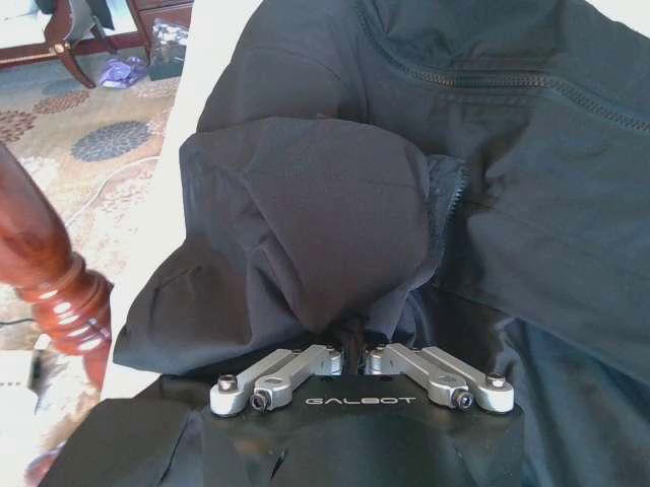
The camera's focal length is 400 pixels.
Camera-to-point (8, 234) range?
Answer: Roughly 0.40 m
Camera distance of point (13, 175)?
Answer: Roughly 0.40 m
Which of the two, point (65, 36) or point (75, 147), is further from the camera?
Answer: Point (65, 36)
